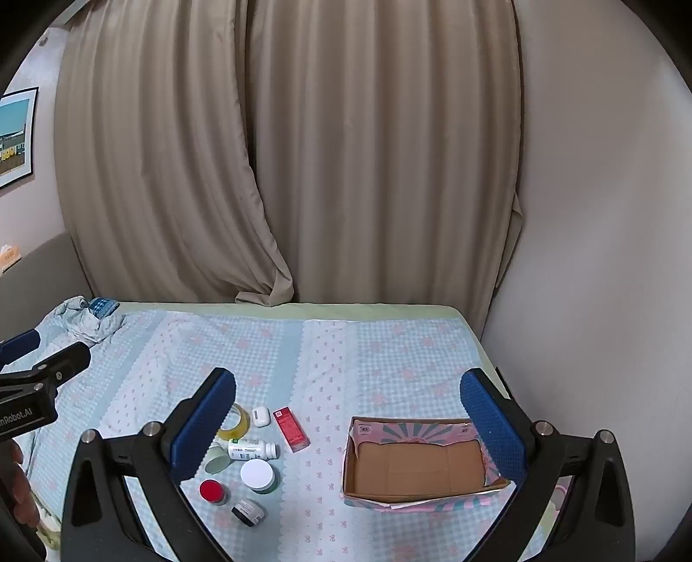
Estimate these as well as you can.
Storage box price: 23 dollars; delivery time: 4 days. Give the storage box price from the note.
23 dollars
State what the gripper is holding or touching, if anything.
Nothing; its jaws are empty.
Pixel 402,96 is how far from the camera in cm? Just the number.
66.3
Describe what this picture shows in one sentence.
Open black gripper jaws with blue pads reach over a bed with a light blue patterned cover, where small containers, a roll of tape and an open cardboard box lie in front of closed beige curtains.
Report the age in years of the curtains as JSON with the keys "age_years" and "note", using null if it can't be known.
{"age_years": null, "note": "The age of the curtains can't be told from the photo."}
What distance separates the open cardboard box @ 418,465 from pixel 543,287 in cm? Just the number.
62.0
